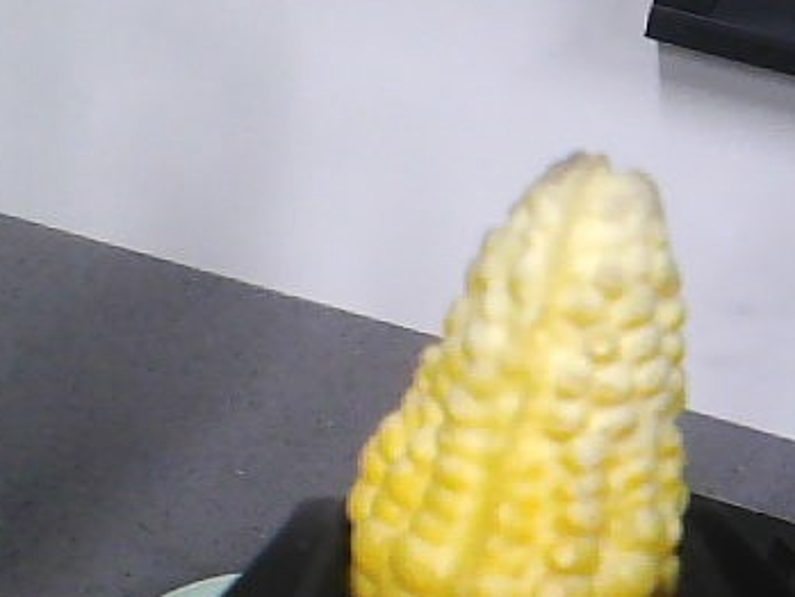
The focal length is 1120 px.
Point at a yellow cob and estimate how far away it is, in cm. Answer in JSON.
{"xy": [520, 495], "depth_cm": 10.5}
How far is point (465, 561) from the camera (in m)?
0.104
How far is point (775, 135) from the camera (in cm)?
78.4
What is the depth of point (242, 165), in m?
0.892
